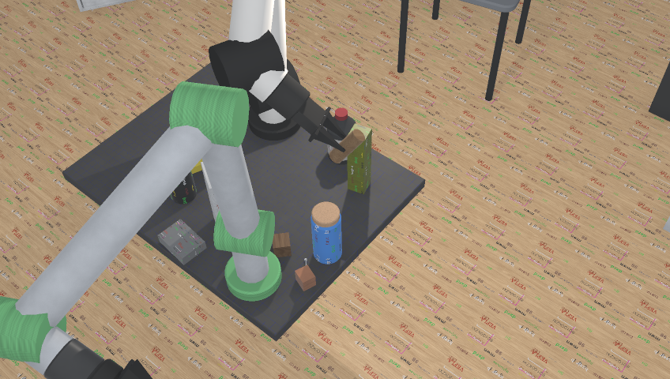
How far into the scene is the box at pixel 360,163, counting from the camera?
About 5.5 feet.

distance from camera to the block at pixel 281,245?
About 5.4 feet.

The spot at pixel 246,110 is how far from the camera?
About 3.9 feet.

Next, the distance between the box at pixel 360,163 and the block at pixel 281,245.
About 0.8 feet.

Where along the depth axis is the spot at pixel 241,102, counting from the camera?
About 3.8 feet.

